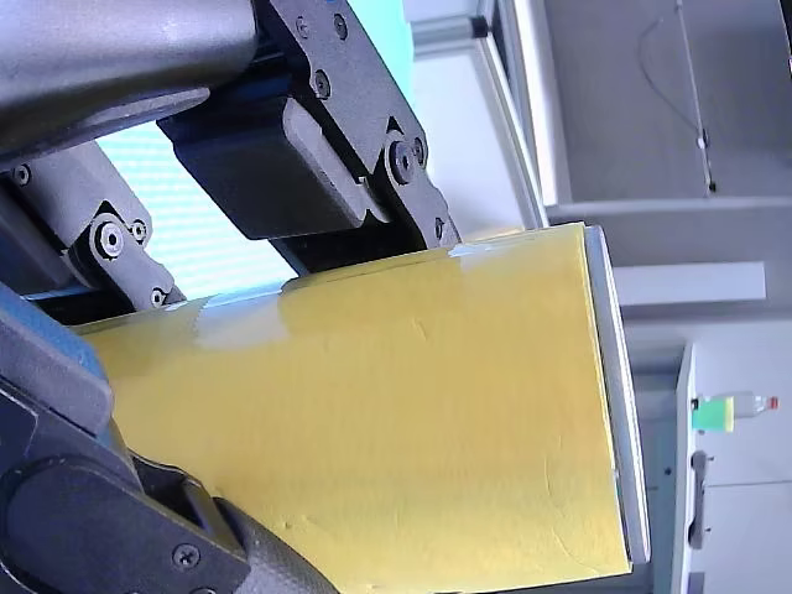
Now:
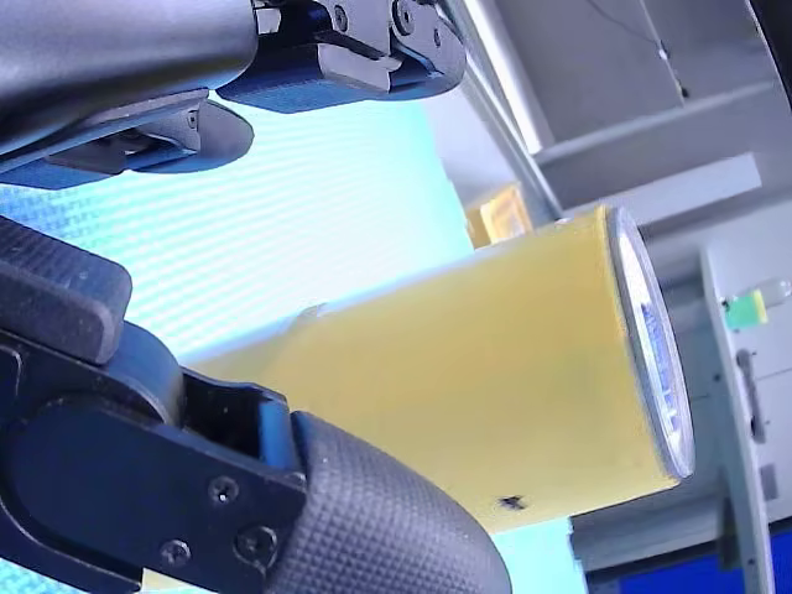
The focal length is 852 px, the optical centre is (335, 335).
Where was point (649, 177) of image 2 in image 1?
[655, 260]
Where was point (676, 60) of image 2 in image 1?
[713, 152]
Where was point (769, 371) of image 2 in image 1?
[722, 481]
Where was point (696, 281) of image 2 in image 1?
[672, 373]
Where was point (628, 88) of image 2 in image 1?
[658, 167]
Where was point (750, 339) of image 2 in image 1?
[711, 444]
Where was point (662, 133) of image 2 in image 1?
[680, 220]
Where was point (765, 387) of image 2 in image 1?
[714, 496]
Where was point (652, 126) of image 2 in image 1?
[672, 211]
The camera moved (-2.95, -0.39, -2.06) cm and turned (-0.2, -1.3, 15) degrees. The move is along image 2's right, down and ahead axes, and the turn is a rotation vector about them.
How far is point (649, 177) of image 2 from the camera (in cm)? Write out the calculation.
In image 1: (655, 260)
Lens distortion: too large to triangulate
Estimated depth ≈ 246.0 cm
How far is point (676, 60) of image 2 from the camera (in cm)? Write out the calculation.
In image 1: (713, 152)
Lens distortion: too large to triangulate
Estimated depth ≈ 222.9 cm
